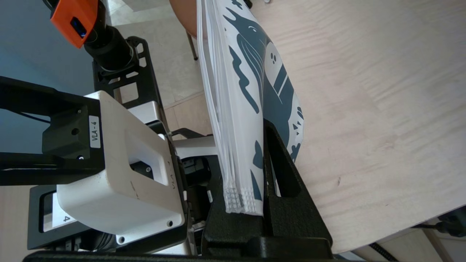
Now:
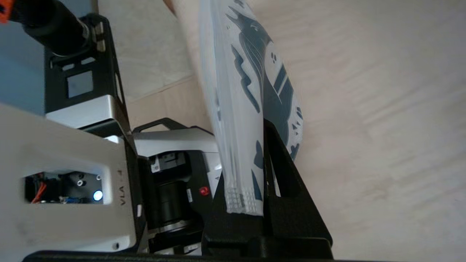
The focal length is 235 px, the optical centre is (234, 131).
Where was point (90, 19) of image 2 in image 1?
[132, 41]
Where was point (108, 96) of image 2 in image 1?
[153, 102]
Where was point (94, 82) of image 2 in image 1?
[138, 92]
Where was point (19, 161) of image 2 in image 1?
[124, 138]
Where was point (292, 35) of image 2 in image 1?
[316, 46]
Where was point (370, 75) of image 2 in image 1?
[374, 70]
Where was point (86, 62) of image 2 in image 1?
[130, 76]
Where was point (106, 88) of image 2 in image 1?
[151, 95]
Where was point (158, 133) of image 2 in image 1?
[178, 141]
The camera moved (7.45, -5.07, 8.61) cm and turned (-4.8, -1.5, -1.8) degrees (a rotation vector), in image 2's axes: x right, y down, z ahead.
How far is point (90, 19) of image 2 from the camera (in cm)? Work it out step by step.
Match in image 1: (132, 41)
Lens distortion: small
Without the rotation = (132, 41) rotated by (4.8, 1.5, 1.8) degrees = (139, 16)
Parallax in x = 139 - 90 = 49 px
Pixels from centre = 139 - 234 = -95 px
Depth = (focal length * move right - pixels from centre * move ahead) / parallax = (235 * 7.45 - (-95) * 8.61) / 49 = (1750.75 - (-817.95)) / 49 = 2568.7 / 49 = 52.4 cm
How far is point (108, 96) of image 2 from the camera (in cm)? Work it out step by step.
Match in image 1: (153, 102)
Lens distortion: small
Without the rotation = (153, 102) rotated by (4.8, 1.5, 1.8) degrees = (160, 80)
Parallax in x = 160 - 108 = 52 px
Pixels from centre = 160 - 234 = -74 px
Depth = (focal length * move right - pixels from centre * move ahead) / parallax = (235 * 7.45 - (-74) * 8.61) / 52 = (1750.75 - (-637.14)) / 52 = 2387.89 / 52 = 45.9 cm
